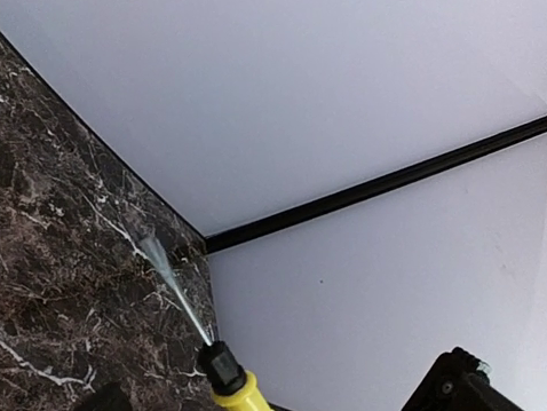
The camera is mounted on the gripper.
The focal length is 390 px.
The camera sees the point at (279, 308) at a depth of 851 millimeters.
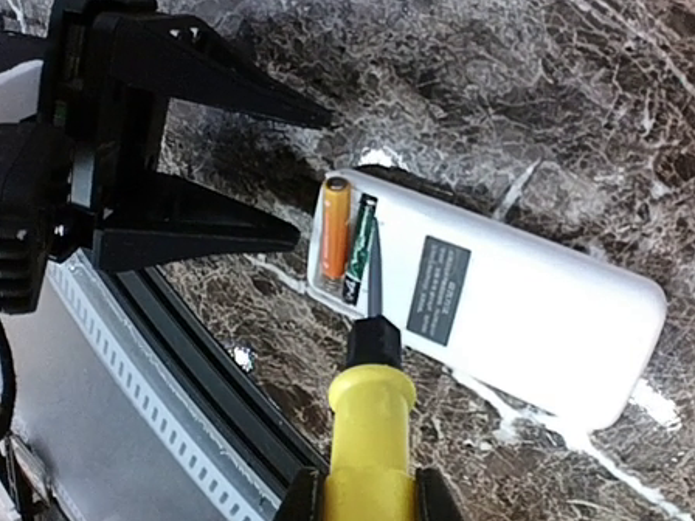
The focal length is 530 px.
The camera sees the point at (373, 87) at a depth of 193 millimeters.
